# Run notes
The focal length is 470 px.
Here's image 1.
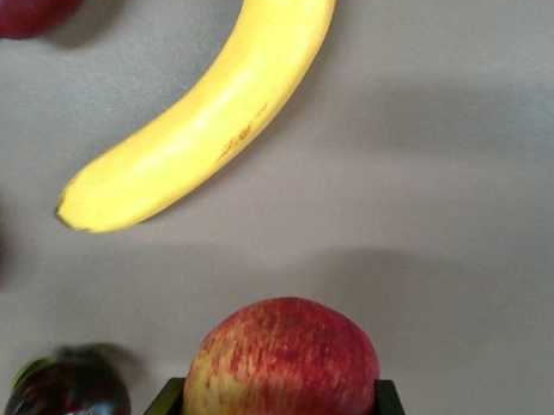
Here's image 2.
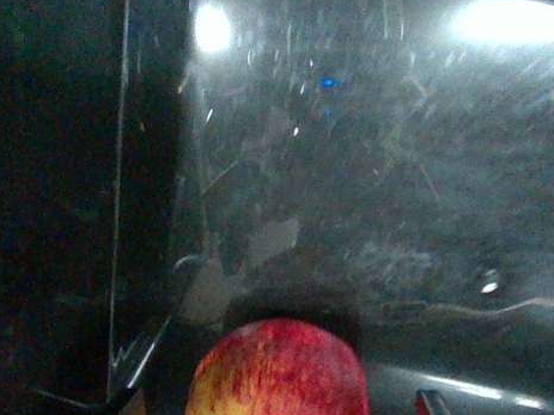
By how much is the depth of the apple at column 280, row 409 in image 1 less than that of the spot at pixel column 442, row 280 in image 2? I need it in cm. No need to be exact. 6 centimeters
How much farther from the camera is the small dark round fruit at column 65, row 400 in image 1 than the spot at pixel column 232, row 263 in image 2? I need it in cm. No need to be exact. 4 centimeters
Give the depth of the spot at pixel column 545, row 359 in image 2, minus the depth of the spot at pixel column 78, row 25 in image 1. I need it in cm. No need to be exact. -5 centimeters
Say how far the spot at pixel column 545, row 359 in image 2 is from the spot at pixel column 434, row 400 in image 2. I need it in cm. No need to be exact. 8 centimeters
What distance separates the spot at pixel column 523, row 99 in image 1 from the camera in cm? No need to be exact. 22 centimeters
